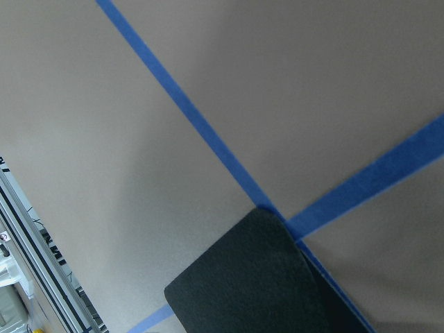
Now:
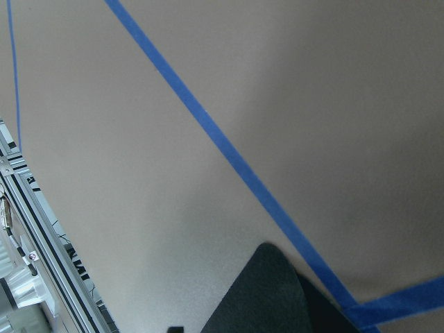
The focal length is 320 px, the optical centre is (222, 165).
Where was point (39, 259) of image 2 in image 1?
[11, 240]
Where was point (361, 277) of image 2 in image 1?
[286, 194]
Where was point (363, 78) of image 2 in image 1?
out of view
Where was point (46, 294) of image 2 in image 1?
[20, 275]
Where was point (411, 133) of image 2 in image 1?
[317, 36]
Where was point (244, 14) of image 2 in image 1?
out of view
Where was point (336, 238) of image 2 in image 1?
[263, 158]
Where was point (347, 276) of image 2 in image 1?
[275, 195]
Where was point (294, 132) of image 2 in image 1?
[222, 54]
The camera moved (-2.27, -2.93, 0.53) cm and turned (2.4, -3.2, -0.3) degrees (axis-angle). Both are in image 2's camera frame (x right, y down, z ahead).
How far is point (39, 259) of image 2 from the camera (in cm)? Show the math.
In image 1: (11, 240)
Lens distortion: small
Without the rotation = (11, 240) rotated by (-2.4, 3.2, 0.3) degrees = (33, 250)
Disparity in y = 250 - 259 = -9 px, too small to triangulate
Depth by eye: about 105.1 cm
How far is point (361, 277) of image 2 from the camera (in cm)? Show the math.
In image 1: (286, 194)
Lens distortion: small
Without the rotation = (286, 194) rotated by (-2.4, 3.2, 0.3) degrees = (305, 208)
Disparity in y = 208 - 277 = -69 px
Pixels from centre = 208 - 165 = 43 px
Depth = (focal length * move down - pixels from centre * move ahead) / disparity = (320 * (-2.93) - 43 * 0.53) / (-69) = (-937.6 - 22.79) / (-69) = -960.39 / (-69) = 13.9 cm
